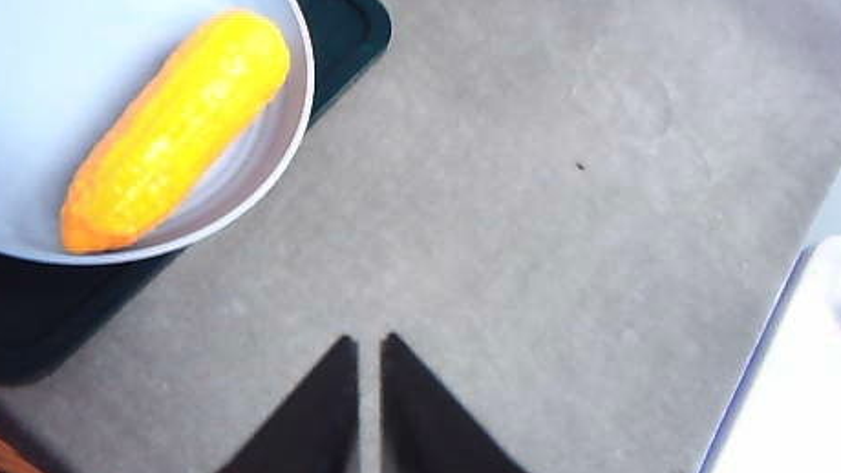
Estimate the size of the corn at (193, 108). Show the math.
Physical size ≈ 13.1 cm
Edge pixels: (70, 249), (270, 21)
Size in the image = sqrt((270 - 70)^2 + (249 - 21)^2) = 303 px
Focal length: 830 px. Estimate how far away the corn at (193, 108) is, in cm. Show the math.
Depth = focal length * physical size / size in the image = 830 * 13.1 / 303 = 35.9 cm
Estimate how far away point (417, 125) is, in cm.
43.9
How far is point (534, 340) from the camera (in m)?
0.40
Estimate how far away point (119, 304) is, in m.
0.35
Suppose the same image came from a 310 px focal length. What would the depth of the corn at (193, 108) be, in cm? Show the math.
Depth = focal length * physical size / size in the image = 310 * 13.1 / 303 = 13.4 cm
